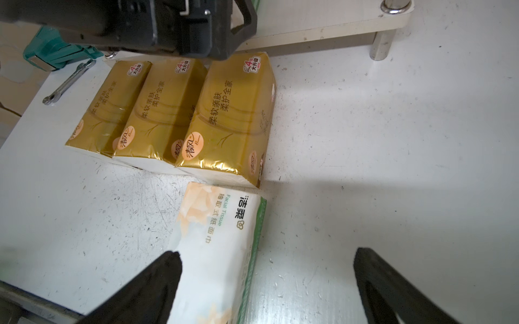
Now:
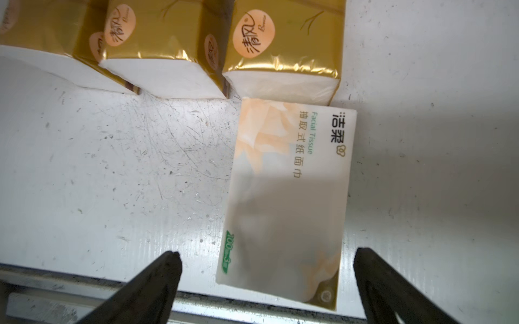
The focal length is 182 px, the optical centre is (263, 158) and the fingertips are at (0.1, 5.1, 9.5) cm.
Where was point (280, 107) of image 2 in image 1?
[208, 190]
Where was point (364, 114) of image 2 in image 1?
[289, 193]
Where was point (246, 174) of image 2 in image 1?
[177, 237]
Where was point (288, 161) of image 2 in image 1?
[204, 230]
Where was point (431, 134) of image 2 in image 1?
[341, 213]
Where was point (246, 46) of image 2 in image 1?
[186, 153]
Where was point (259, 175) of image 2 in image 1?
[185, 238]
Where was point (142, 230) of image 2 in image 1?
[119, 274]
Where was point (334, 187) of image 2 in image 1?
[230, 254]
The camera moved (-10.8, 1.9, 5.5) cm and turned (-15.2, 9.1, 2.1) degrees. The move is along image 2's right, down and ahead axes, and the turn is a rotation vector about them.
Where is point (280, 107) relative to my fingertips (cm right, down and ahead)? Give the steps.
Same point in image 1: (208, 190)
Lens distortion: small
Without the rotation = (208, 190) rotated by (15.2, -9.1, -2.1) degrees = (176, 144)
Parallax in x = 176 - 280 = -104 px
Pixels from centre = 176 - 263 = -87 px
Depth = (focal length × move right - pixels from centre × move ahead) / parallax = (182 × (-10.8) - (-87) × 5.5) / (-104) = (-1965.6 - (-478.5)) / (-104) = -1487.1 / (-104) = 14.3 cm
Right of the camera ≈ 1.4 cm
Down from the camera ≈ -3.8 cm
Offset = (right, down, depth) - fingertips = (1.4, -3.8, 14.3) - (0.1, 5.1, 9.5) = (1.3, -8.9, 4.8) cm
Between the fingers? no
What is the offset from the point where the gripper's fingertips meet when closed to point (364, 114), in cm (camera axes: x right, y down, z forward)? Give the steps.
Same point in image 1: (289, 193)
Lens distortion: small
Without the rotation = (289, 193) rotated by (15.2, -9.1, -2.1) degrees = (260, 144)
Parallax in x = 260 - 364 = -104 px
Pixels from centre = 260 - 263 = -3 px
Depth = (focal length × move right - pixels from centre × move ahead) / parallax = (182 × (-10.8) - (-3) × 5.5) / (-104) = (-1965.6 - (-16.5)) / (-104) = -1949.1 / (-104) = 18.7 cm
Right of the camera ≈ 10.4 cm
Down from the camera ≈ -4.2 cm
Offset = (right, down, depth) - fingertips = (10.4, -4.2, 18.7) - (0.1, 5.1, 9.5) = (10.3, -9.3, 9.2) cm
Between the fingers? no
